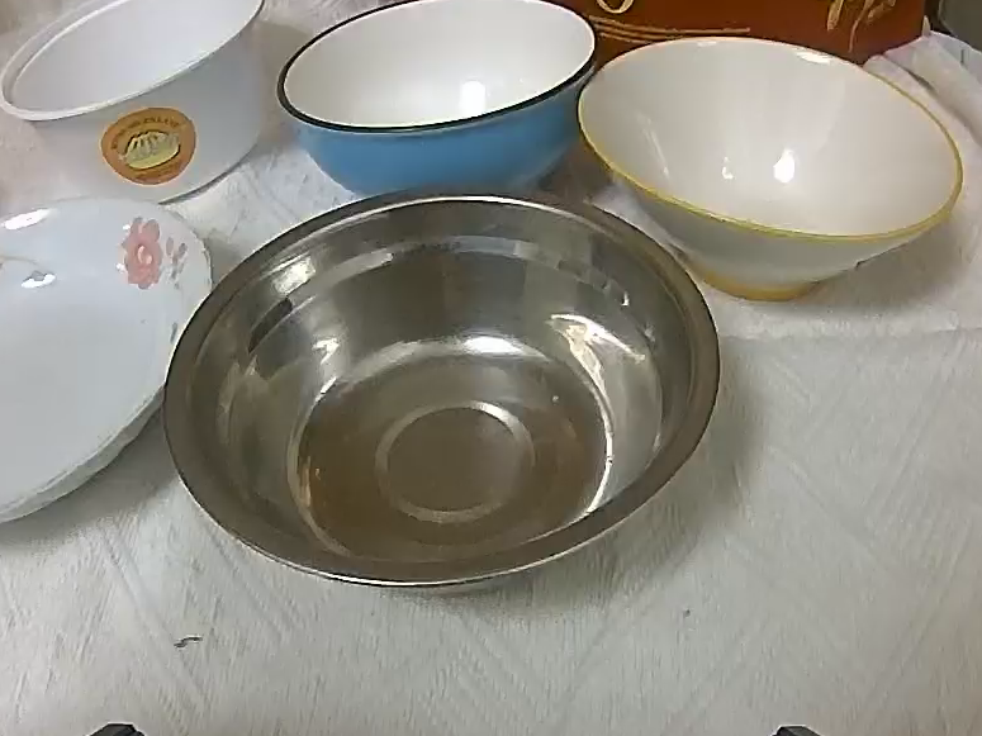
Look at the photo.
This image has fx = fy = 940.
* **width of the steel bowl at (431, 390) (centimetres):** 16.9
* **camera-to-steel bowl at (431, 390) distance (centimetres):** 34.3
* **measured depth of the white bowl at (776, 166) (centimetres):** 37.5
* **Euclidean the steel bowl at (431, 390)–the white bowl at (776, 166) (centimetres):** 18.6
